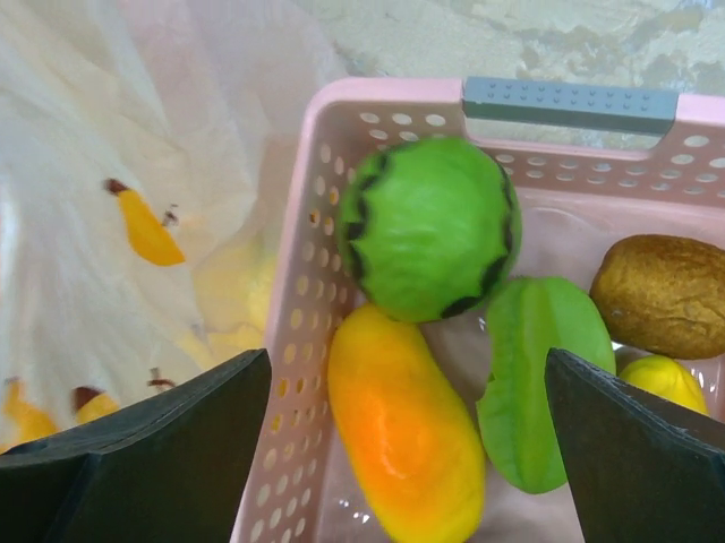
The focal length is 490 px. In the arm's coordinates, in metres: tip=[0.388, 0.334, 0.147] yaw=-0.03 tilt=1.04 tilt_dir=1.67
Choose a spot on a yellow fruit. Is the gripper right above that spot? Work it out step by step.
Yellow fruit: at (400, 413)
Spot straight below the gripper: (454, 373)
Error right in the picture ≈ -0.017 m
Error up in the picture ≈ -0.019 m
Picture right, in the arm's axes = (cos(yaw), sin(yaw)) = (cos(-0.03), sin(-0.03)) = (1.000, -0.030)
Picture up, in the arm's axes = (-sin(yaw), cos(yaw)) = (0.030, 1.000)
Move = error right · picture right + error up · picture up = -0.017 · (1.000, -0.030) + (-0.019) · (0.030, 1.000) = (-0.018, -0.018) m
New position = tip + move = (0.388, 0.334) + (-0.018, -0.018) = (0.370, 0.316) m
Length of the move = √((-0.018)² + (-0.018)²) = 0.025 m
Lined up (within 0.02 m)? 0.025 ≥ 0.02, so no
